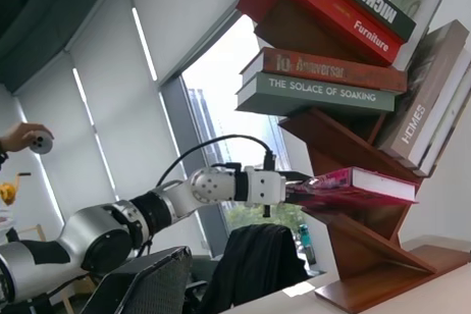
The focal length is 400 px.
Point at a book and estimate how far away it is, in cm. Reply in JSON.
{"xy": [274, 61], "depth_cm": 56.3}
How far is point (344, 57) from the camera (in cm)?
67.2
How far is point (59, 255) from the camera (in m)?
0.470
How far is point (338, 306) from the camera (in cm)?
70.5
